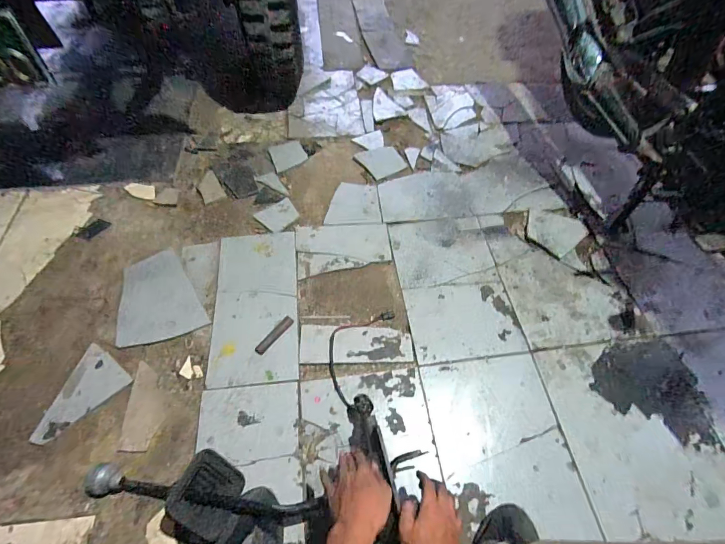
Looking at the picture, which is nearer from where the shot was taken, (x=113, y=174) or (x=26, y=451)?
(x=26, y=451)

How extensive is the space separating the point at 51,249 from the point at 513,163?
122.3 cm

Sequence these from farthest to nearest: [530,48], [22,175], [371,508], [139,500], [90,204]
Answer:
[530,48]
[22,175]
[90,204]
[139,500]
[371,508]

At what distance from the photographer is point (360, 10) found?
4.833 ft

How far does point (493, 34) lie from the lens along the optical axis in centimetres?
146.8

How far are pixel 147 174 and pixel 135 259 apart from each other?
26.4 centimetres

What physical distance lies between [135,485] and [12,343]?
16.91 inches

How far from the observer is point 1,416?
0.711m

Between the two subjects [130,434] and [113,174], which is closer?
[130,434]

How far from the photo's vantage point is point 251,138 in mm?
1141

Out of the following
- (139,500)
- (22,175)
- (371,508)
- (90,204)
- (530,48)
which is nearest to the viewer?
(371,508)

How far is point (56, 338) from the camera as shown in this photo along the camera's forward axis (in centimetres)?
79.4

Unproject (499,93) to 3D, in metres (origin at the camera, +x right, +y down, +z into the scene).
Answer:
(0.465, -0.605, 1.285)

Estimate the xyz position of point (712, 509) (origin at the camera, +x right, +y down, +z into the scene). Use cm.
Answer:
(59.4, 40.4, 64.2)

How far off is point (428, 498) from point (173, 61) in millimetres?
1285

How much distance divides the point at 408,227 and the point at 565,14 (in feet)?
1.920

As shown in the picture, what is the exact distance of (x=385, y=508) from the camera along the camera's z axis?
1.670 ft

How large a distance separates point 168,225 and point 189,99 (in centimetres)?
46.9

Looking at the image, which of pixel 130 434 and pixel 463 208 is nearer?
pixel 130 434

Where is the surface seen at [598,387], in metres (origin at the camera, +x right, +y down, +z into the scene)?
(0.475, 0.233, 0.761)

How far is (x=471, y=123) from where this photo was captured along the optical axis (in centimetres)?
120.0

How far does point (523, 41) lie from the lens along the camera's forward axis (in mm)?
1412

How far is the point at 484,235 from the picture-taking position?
0.975 m
